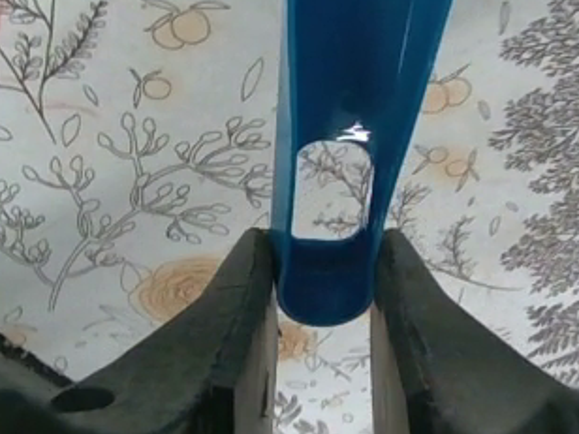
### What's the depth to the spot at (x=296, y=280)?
Roughly 136 millimeters.

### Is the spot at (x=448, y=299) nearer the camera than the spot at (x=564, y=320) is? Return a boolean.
True

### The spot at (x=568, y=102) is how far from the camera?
Roughly 216 millimeters.

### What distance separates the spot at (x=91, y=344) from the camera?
Roughly 284 millimeters.

